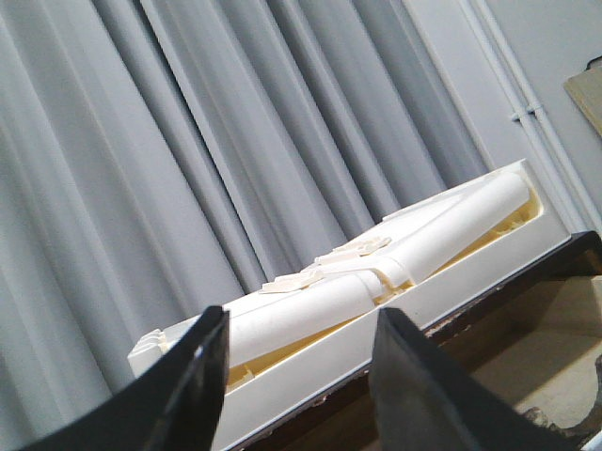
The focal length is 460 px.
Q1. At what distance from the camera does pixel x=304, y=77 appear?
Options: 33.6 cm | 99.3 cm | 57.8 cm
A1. 99.3 cm

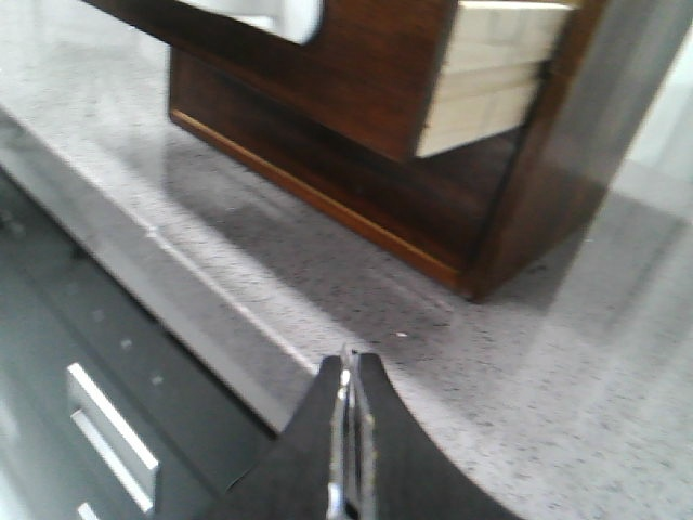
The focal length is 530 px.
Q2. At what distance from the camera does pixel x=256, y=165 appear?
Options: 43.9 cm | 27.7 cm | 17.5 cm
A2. 43.9 cm

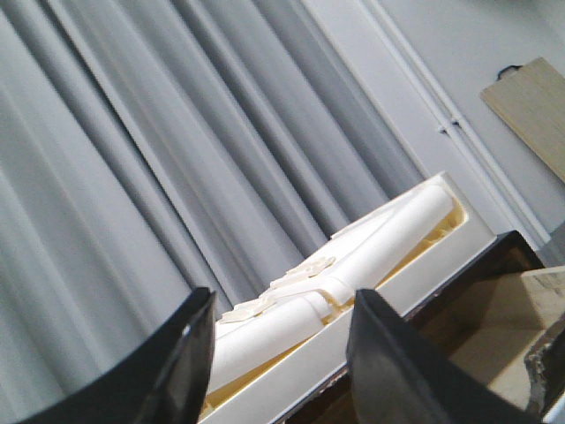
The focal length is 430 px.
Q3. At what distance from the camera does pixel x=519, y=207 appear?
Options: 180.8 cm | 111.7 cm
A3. 111.7 cm

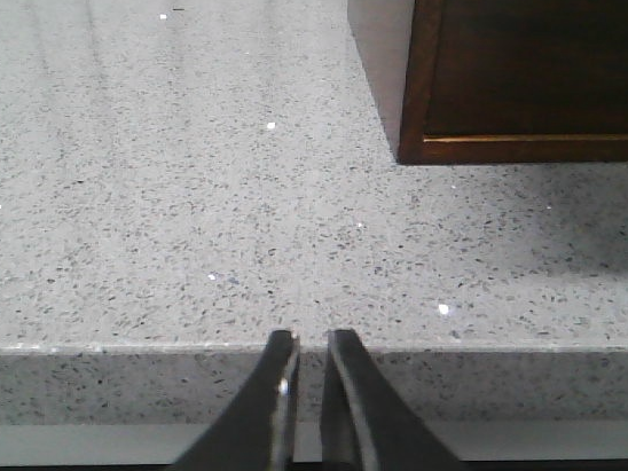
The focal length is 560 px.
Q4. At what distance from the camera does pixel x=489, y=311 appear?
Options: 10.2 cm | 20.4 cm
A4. 20.4 cm

